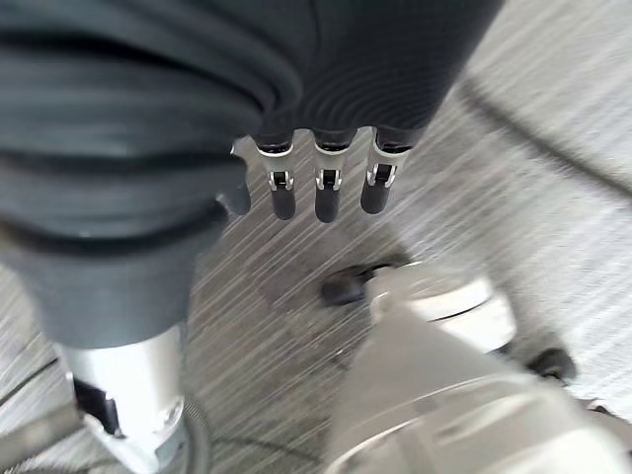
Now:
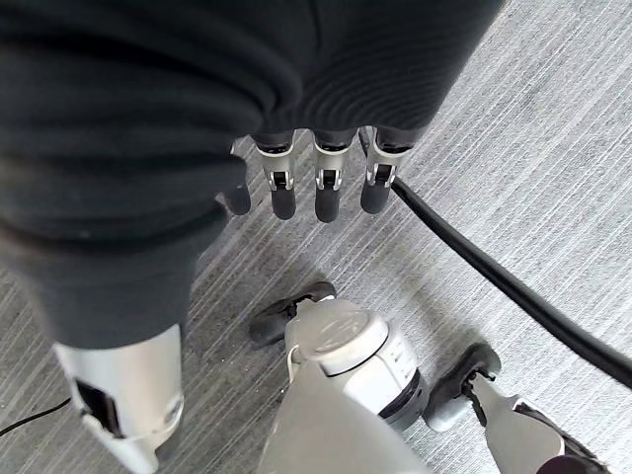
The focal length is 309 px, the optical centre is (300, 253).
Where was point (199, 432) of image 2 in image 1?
[256, 372]
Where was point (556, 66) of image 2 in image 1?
out of view
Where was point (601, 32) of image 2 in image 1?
out of view
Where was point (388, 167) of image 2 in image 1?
on the gripper
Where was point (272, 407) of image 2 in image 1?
[325, 365]
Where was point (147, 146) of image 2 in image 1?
on the gripper
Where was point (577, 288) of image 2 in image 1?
out of view
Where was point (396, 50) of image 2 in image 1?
on the gripper
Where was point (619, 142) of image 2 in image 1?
out of view
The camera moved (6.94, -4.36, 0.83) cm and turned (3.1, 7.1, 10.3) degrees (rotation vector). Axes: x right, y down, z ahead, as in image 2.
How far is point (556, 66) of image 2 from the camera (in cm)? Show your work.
Match in image 1: out of view, so can't triangulate
Estimated depth ≈ 48.2 cm
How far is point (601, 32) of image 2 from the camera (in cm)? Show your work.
Match in image 1: out of view, so can't triangulate
Estimated depth ≈ 46.9 cm
